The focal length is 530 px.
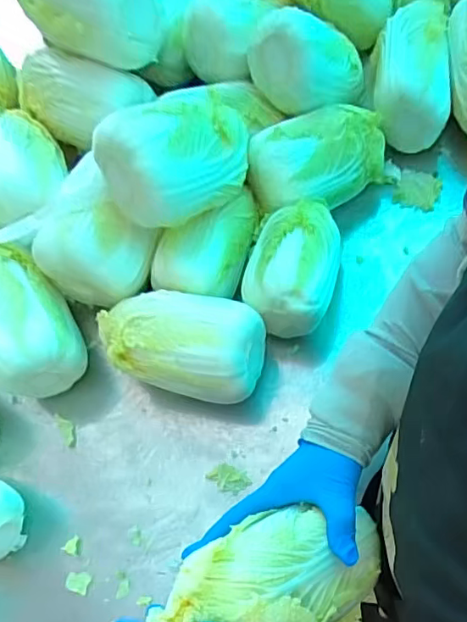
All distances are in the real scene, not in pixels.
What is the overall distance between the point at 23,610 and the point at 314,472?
40.6cm

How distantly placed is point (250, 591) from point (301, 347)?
387mm

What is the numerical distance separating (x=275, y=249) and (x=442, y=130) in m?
0.296

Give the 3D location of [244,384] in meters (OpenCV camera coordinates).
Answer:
(0.014, 0.083, 0.584)

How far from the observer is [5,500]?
0.577 meters

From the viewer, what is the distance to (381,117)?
71.7cm

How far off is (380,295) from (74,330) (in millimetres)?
351

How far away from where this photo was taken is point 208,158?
24.38 inches

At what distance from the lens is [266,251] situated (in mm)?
625

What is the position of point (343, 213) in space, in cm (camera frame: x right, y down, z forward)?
(14.9, -11.4, 74.5)

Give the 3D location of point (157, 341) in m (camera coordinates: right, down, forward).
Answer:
(-0.071, 0.040, 0.589)

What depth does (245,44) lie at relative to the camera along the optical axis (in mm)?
724

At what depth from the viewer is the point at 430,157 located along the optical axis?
2.445 ft

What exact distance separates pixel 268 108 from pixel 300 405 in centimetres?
34.0

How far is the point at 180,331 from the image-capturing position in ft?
1.904

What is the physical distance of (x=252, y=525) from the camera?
0.342 m

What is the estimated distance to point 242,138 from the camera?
26.53 inches

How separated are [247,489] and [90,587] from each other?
0.647 ft

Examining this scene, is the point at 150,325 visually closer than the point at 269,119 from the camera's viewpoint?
Yes
